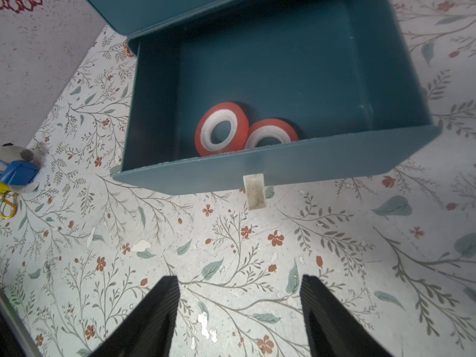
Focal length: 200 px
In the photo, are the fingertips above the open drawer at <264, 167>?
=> No.
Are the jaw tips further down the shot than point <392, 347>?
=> No.
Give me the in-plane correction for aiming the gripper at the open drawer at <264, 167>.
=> The move is 1.5 centimetres right and 3.5 centimetres up.
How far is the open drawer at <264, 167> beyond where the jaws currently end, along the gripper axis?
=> Approximately 5.4 centimetres.
